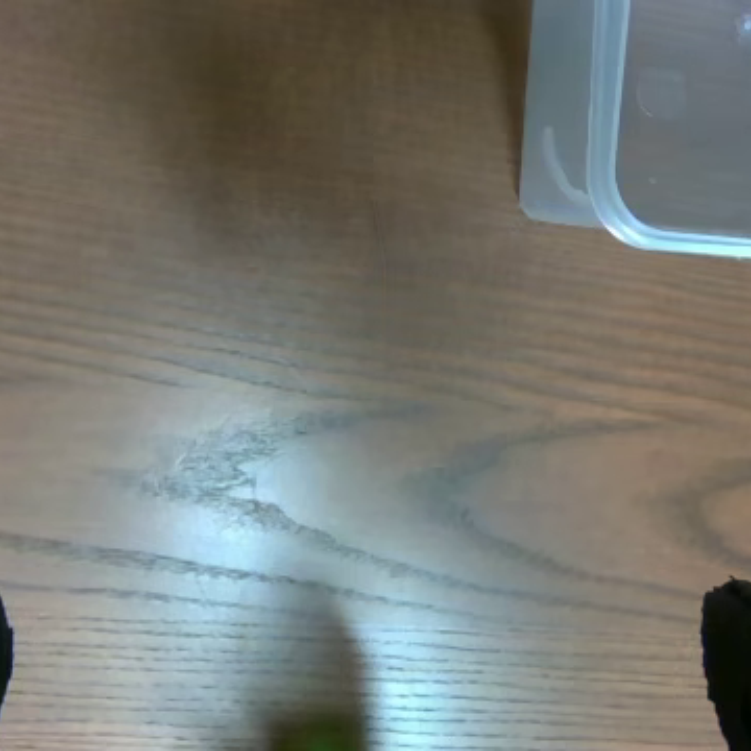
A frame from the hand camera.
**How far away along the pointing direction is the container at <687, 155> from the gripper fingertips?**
In the gripper's forward direction, the gap from the tips to the container at <687, 155> measures 21.0 centimeters.

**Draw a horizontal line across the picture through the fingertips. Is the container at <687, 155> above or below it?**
In the picture, the container at <687, 155> is above the fingertips.

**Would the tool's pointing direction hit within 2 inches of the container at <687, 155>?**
no

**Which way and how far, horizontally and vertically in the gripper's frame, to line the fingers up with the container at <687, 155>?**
To center the container at <687, 155> on the tool axis, the gripper moves 12.3 centimeters to the right and 3.3 centimeters up.

